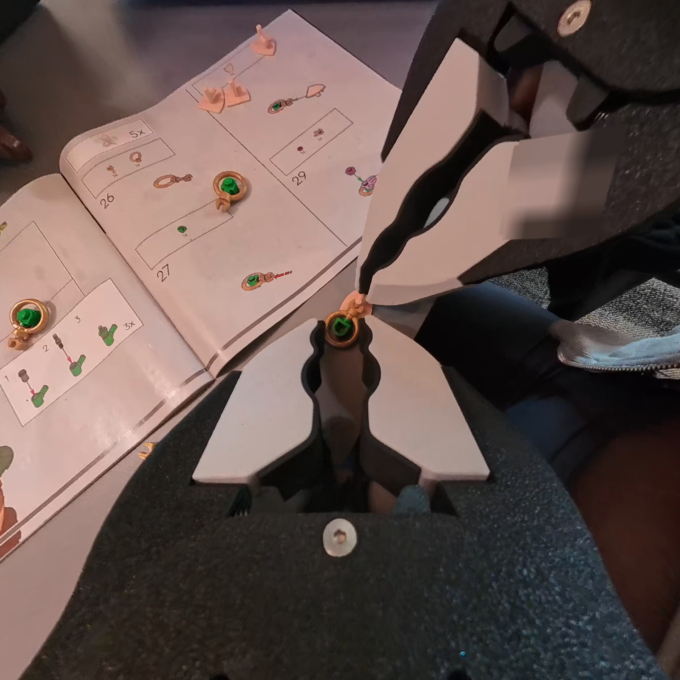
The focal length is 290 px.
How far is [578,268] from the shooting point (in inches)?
10.20

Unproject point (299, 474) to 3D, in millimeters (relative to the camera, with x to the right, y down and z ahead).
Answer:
(-10, 34, 72)

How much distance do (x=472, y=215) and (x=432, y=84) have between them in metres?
0.047

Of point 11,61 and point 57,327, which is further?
point 11,61

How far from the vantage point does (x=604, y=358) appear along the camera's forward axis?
201mm

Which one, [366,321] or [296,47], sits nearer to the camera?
[366,321]

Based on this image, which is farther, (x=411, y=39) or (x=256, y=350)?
(x=411, y=39)

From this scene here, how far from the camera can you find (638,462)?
0.136 meters

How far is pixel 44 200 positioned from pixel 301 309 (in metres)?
0.181

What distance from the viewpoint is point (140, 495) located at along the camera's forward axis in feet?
0.198

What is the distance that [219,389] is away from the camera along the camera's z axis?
0.087 metres

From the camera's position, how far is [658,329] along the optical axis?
82.1 centimetres

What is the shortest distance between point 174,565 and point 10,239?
23.9 centimetres

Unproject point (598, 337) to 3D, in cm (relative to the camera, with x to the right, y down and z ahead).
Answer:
(20.2, -0.2, 22.3)

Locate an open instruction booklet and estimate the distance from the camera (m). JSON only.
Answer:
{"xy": [206, 235], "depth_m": 0.166}

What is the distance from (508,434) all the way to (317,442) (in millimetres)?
48

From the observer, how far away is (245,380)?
90mm

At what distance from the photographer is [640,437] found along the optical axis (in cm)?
14.5
